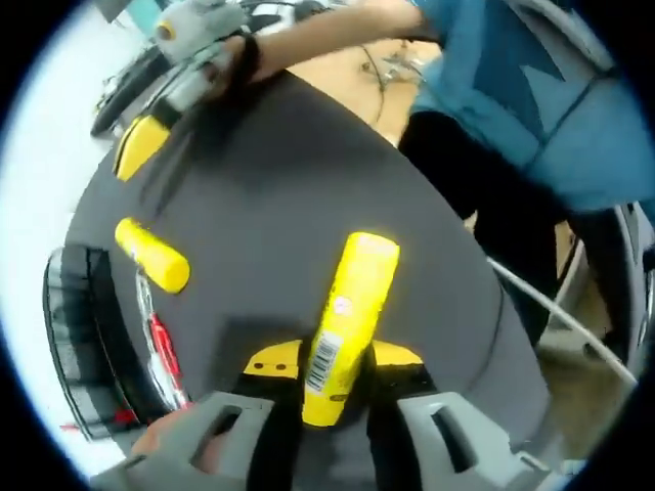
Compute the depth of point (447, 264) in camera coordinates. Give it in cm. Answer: approx. 12.8 centimetres
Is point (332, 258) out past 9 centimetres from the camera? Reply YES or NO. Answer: YES
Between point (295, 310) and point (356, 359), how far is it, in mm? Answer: approx. 49 millimetres
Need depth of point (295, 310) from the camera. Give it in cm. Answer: approx. 12.9 centimetres
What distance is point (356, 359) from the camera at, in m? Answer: approx. 0.101 metres
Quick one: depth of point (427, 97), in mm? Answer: approx. 296 millimetres
